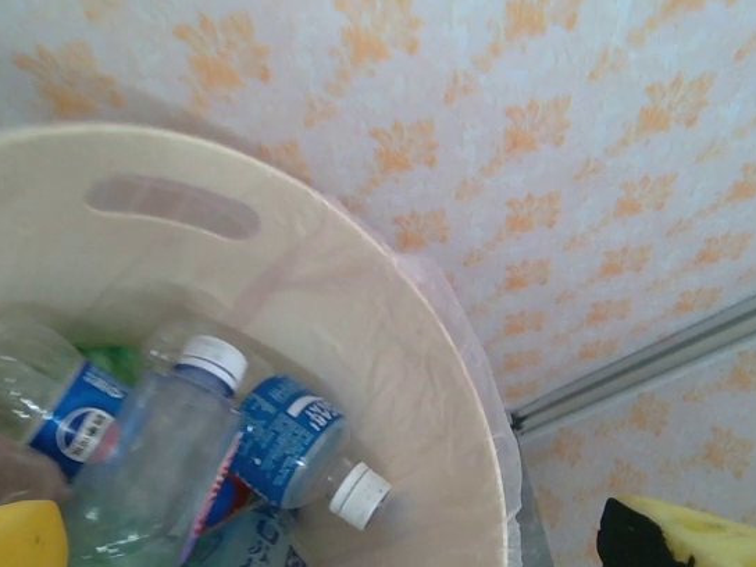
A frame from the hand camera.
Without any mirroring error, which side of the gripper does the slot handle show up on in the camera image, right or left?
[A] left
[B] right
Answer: A
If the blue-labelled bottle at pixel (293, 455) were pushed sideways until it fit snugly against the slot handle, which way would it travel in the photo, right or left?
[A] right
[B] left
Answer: B
